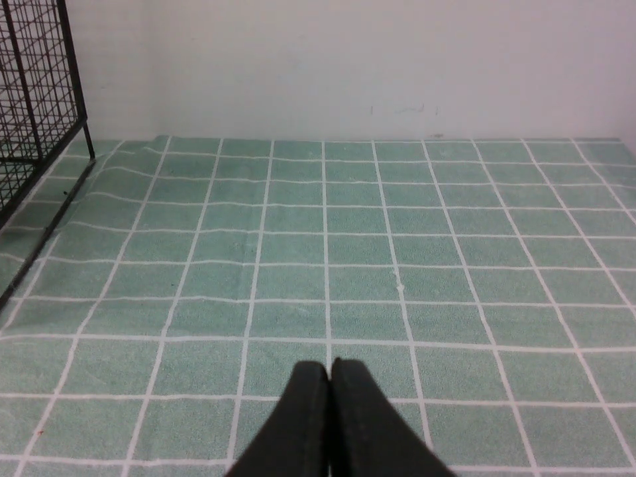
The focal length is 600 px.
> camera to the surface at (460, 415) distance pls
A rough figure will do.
336 mm
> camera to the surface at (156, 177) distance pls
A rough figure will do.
536 mm
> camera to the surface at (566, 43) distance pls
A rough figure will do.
556 mm
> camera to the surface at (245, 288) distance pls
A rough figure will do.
417 mm
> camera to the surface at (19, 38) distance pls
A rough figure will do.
473 mm
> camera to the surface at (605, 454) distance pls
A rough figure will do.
318 mm
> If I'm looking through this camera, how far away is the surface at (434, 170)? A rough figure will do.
560 mm
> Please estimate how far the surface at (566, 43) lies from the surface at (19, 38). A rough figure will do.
467 mm
